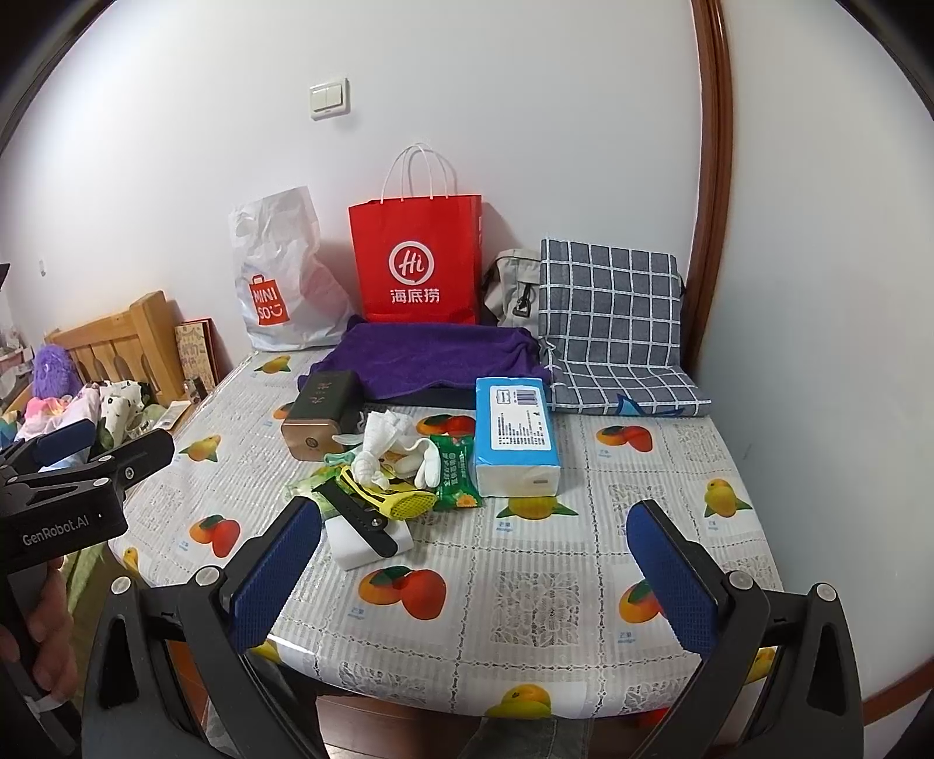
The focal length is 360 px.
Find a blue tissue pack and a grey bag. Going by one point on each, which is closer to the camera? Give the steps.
Blue tissue pack: at (517, 462), depth: about 36.1 cm
Grey bag: at (513, 275), depth: about 63.5 cm
Compare the depths: 36.1 < 63.5
Closer to the camera: blue tissue pack
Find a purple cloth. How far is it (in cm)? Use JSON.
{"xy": [397, 359], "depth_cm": 62.7}
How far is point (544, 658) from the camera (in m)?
0.243
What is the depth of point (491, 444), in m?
0.383
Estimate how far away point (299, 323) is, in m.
0.623
